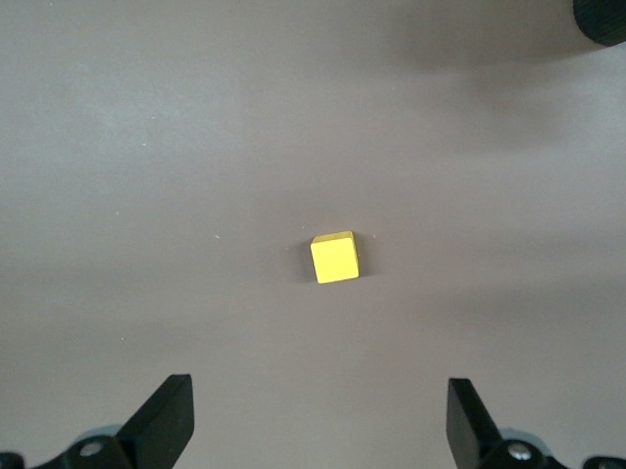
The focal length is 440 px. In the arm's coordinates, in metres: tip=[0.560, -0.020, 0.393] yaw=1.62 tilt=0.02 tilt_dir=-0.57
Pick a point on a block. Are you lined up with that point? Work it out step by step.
Block: pixel (334, 257)
Where the gripper would land: (344, 241)
Gap right in the image ≈ -0.012 m
Gap up in the image ≈ -0.018 m
Image right, in the arm's axes = (cos(yaw), sin(yaw)) = (cos(1.62), sin(1.62)) = (-0.049, 0.999)
Image up, in the arm's axes = (-sin(yaw), cos(yaw)) = (-0.999, -0.049)
Move = gap right × image right + gap up × image up = -0.012 × (-0.049, 0.999) + (-0.018) × (-0.999, -0.049) = (0.019, -0.011) m
New position = tip + move = (0.560, -0.020) + (0.019, -0.011) = (0.579, -0.031) m
Length of the move = √(0.019² + (-0.011)²) = 0.022 m
Lined up (within 0.02 m)? 0.022 ≥ 0.02, so no
